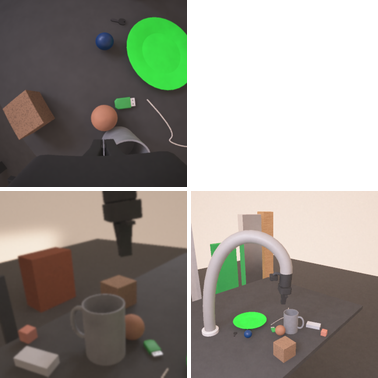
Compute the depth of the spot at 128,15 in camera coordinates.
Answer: About 33.5 cm
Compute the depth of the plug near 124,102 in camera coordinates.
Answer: About 31.4 cm
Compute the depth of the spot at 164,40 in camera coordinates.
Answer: About 32.4 cm
